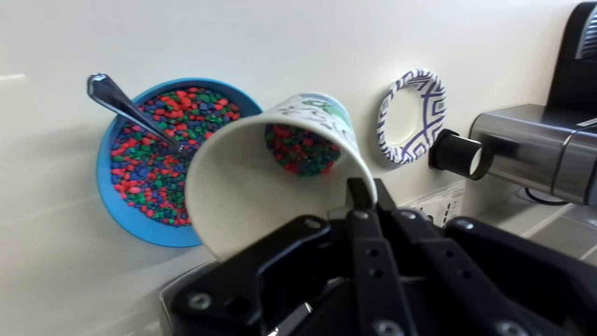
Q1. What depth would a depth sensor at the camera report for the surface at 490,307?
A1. 7.3cm

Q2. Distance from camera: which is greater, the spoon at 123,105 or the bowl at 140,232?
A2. the bowl

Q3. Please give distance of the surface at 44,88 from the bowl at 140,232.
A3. 15.4cm

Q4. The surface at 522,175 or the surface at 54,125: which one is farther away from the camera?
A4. the surface at 522,175

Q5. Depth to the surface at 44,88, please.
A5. 30.5cm

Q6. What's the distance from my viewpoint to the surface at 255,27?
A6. 38.4cm

